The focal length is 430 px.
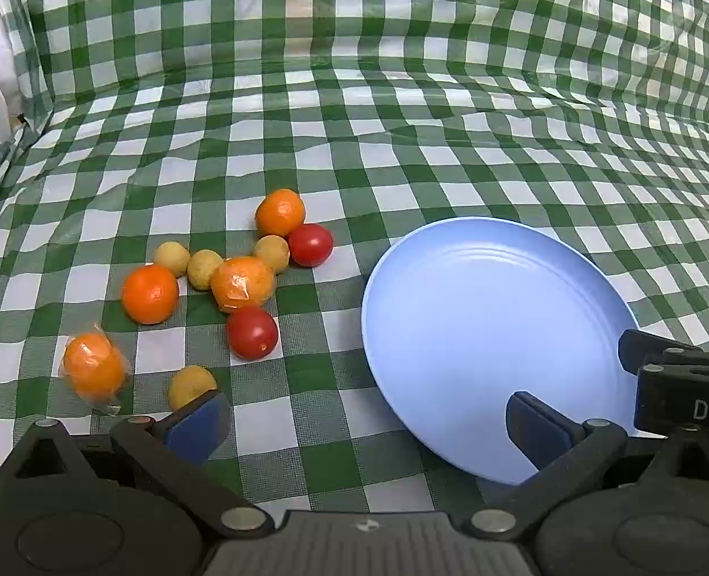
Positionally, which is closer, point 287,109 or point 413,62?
point 287,109

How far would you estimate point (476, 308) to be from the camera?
0.284 m

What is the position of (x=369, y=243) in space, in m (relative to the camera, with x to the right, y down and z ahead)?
(0.011, -0.033, 0.320)

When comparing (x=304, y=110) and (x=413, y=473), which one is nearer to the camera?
(x=413, y=473)

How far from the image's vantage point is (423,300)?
282mm

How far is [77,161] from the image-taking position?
0.340 metres

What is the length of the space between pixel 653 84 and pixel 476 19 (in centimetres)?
37.5

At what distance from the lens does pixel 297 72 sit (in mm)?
472

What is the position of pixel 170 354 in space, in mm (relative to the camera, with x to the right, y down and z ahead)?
(-115, 41, 246)

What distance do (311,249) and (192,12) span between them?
0.358 m

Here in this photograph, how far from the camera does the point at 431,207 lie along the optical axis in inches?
13.60

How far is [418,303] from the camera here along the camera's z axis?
0.918 feet

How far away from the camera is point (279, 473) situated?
206mm

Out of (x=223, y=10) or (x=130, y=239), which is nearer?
(x=130, y=239)

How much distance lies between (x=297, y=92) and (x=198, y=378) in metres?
0.353

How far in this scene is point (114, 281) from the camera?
271 millimetres

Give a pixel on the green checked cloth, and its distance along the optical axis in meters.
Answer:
(383, 111), 0.440 meters

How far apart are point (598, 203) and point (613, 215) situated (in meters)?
0.020

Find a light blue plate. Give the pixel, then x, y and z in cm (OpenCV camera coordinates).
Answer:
[473,311], at (8.1, 1.6, 28.2)
